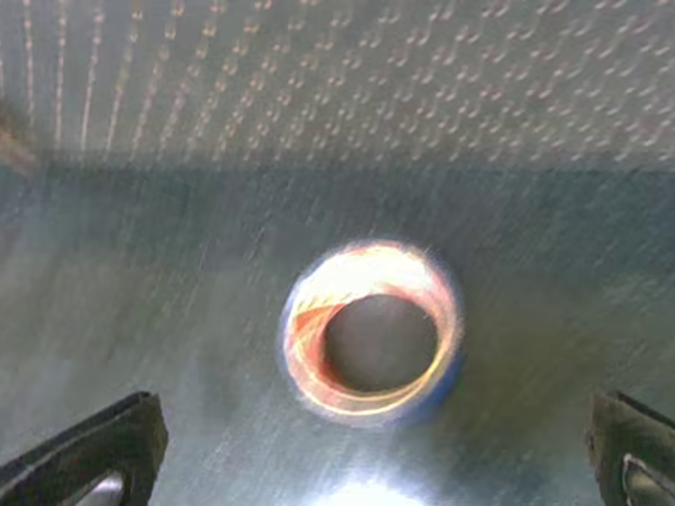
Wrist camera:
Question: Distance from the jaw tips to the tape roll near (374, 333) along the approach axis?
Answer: Approximately 156 mm.

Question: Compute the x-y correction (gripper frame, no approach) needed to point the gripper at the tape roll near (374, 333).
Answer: 4 mm left, 104 mm down.

